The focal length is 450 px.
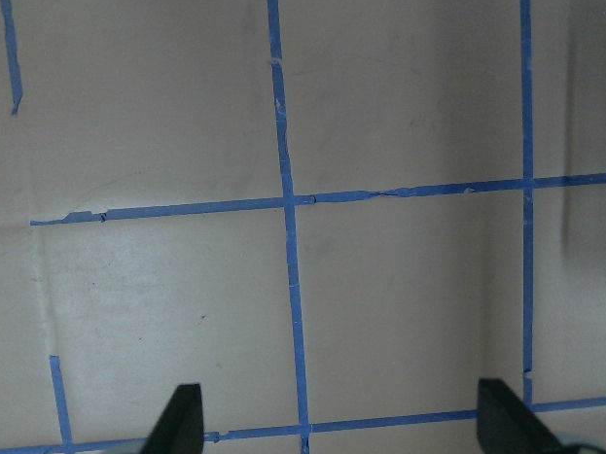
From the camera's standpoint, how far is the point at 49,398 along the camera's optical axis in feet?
1.515

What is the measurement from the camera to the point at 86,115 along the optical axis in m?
0.424

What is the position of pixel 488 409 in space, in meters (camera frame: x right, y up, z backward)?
(0.056, -0.056, -0.136)

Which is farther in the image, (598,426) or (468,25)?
(598,426)

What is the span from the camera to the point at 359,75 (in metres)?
0.425

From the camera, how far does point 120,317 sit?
452 mm

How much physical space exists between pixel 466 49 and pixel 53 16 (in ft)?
1.261

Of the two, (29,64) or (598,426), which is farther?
(598,426)

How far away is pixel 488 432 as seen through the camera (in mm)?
136

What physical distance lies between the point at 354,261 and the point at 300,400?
15.8cm

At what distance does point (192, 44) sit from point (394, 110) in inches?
7.86

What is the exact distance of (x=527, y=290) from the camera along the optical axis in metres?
0.459

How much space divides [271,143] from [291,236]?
93mm

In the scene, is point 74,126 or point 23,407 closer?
point 74,126

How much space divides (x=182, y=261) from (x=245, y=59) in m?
0.204

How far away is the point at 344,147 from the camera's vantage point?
43.4cm

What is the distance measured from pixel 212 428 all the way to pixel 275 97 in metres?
0.344

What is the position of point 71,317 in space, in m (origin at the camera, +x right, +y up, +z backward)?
(-0.231, -0.090, -0.451)

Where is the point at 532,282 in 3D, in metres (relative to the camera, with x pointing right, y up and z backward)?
(0.235, -0.057, -0.458)

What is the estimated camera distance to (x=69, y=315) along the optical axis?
1.478 feet

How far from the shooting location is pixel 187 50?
0.418 m
